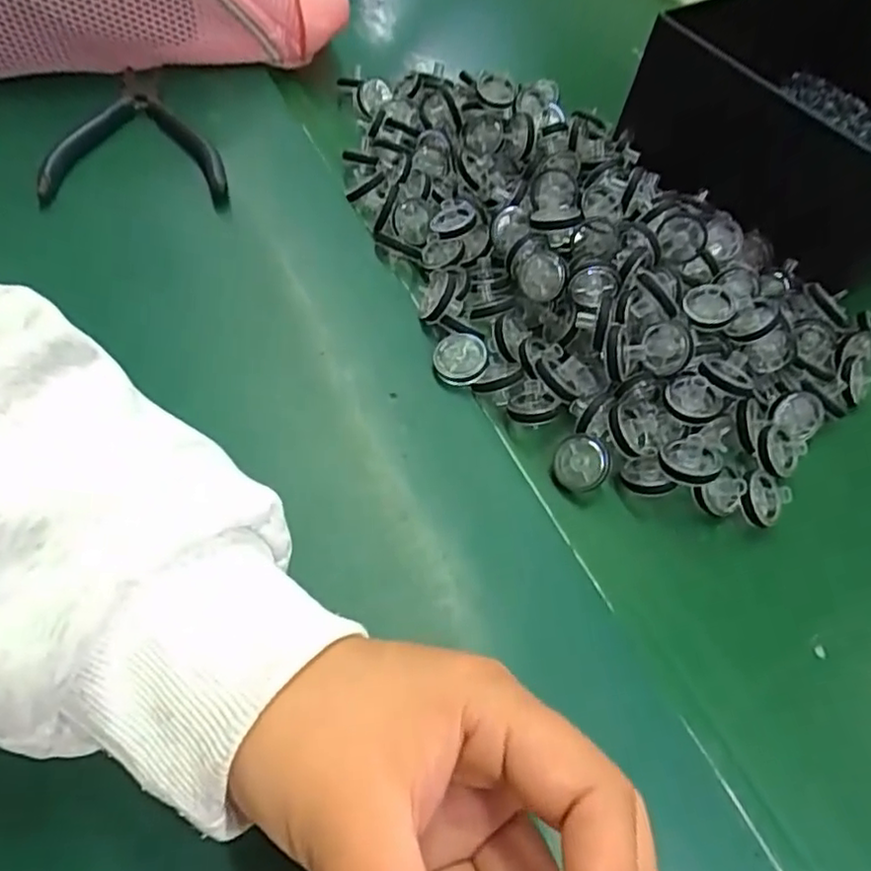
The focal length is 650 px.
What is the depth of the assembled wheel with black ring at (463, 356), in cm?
30.1
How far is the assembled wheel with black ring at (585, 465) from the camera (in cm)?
28.6
